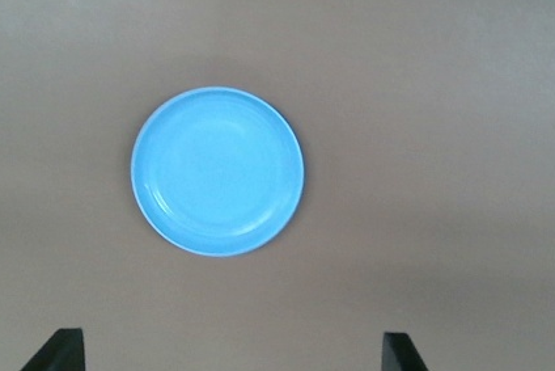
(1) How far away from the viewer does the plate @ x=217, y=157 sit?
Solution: 60.0 centimetres
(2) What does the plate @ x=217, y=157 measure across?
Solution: 20.0 centimetres
